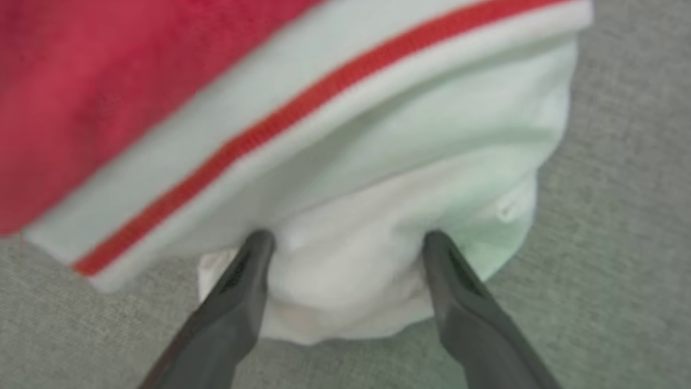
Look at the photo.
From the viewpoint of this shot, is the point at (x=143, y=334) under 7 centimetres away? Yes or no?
No
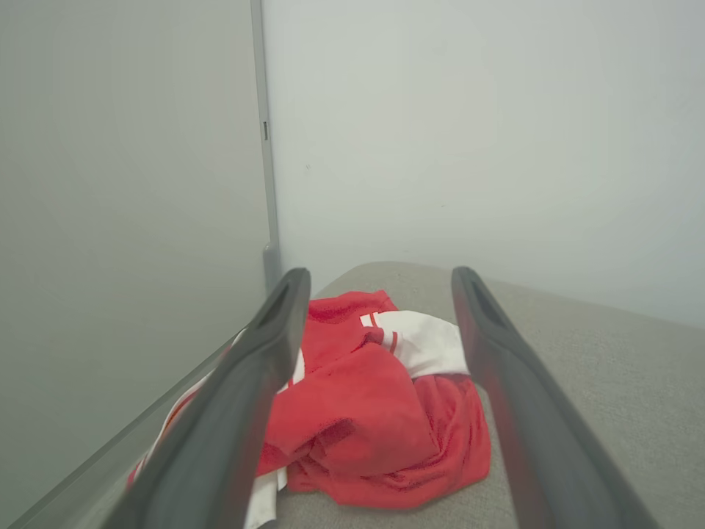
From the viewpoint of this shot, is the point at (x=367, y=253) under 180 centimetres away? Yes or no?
Yes
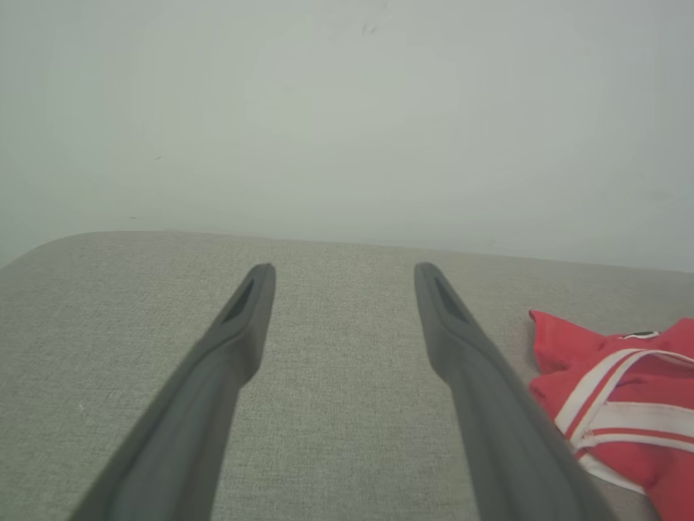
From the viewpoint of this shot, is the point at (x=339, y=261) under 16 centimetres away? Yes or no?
No
